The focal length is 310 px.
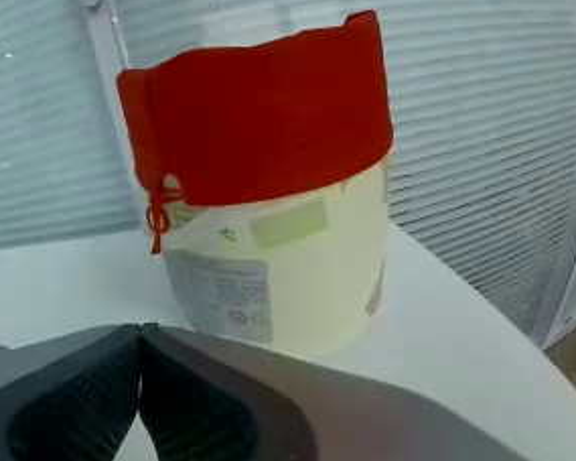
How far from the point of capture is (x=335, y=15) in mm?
398

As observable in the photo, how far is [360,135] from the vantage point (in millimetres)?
159

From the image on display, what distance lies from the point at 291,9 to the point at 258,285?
0.384 m

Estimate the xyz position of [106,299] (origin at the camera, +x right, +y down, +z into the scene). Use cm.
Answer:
(-16.8, 7.5, 26.4)

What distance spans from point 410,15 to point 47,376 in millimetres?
583

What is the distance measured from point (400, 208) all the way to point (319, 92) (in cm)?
46.7

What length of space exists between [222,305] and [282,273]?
0.046 meters

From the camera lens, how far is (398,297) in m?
0.266

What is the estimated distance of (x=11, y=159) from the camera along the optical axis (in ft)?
1.065

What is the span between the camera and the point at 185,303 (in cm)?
21.3

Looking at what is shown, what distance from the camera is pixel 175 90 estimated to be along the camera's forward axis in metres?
0.124

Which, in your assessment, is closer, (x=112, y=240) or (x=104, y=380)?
(x=104, y=380)

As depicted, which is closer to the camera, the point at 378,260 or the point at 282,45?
the point at 282,45

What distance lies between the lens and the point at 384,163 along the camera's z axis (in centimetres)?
18.7

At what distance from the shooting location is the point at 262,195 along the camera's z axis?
0.491 feet

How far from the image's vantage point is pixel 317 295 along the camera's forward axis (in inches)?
7.50

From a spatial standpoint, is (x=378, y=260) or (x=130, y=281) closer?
(x=378, y=260)

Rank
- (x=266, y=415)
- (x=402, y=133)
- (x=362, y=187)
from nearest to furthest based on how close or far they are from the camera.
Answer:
(x=266, y=415) → (x=362, y=187) → (x=402, y=133)

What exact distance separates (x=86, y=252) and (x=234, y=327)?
0.854ft

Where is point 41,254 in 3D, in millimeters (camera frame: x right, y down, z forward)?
(-325, 50, 329)

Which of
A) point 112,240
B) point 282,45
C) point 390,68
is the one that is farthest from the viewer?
point 390,68

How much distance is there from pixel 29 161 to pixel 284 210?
428mm

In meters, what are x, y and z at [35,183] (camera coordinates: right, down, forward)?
(-0.378, -0.060, 0.356)
